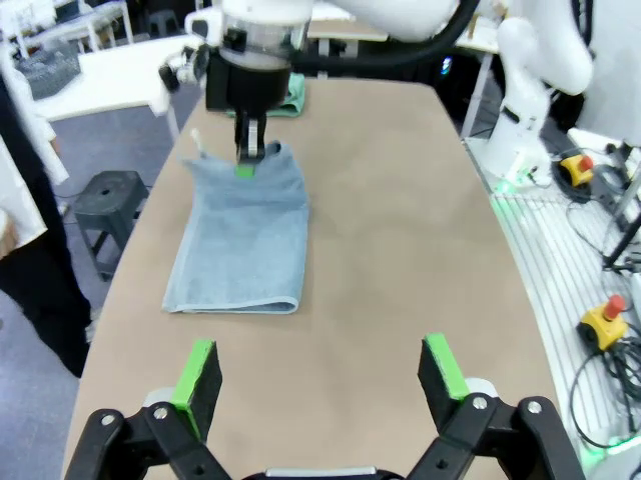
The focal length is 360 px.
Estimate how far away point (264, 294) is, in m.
0.46
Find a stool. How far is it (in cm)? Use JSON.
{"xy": [158, 19], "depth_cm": 300.4}
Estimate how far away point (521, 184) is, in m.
0.82
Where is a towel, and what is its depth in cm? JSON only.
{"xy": [238, 264], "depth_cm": 49.0}
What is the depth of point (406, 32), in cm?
28.1
